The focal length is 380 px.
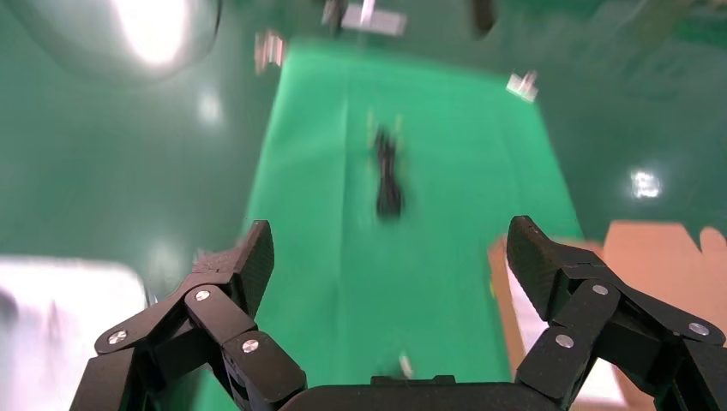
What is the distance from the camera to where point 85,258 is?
453mm

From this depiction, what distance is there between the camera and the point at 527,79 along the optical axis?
2.720 feet

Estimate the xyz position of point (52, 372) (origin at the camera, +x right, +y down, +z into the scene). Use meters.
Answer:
(-0.330, 0.172, 0.390)

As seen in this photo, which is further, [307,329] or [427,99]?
[427,99]

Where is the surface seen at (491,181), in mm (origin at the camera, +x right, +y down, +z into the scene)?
(221, -49, 658)

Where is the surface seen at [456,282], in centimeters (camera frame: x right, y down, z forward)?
(13.2, 10.7, 54.7)

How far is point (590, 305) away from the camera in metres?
0.09

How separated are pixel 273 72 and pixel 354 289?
42.9cm

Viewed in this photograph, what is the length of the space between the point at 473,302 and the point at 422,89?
431 mm

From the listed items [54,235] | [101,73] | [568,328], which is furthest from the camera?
[101,73]

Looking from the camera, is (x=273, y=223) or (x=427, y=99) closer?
(x=273, y=223)

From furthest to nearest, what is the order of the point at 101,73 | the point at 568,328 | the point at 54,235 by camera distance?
the point at 101,73, the point at 54,235, the point at 568,328

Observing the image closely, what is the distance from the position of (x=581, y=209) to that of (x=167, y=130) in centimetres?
70.6

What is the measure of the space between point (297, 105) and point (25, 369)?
0.50 meters

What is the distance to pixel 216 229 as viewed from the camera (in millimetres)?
508

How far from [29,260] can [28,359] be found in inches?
4.58

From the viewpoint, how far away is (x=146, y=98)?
1.951 feet

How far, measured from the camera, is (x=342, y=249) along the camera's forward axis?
0.53m

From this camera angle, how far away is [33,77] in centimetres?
56.9

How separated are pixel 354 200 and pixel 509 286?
265mm

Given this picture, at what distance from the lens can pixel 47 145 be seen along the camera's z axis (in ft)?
1.69

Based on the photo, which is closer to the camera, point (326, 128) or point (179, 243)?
point (179, 243)

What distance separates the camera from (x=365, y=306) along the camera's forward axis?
19.68 inches
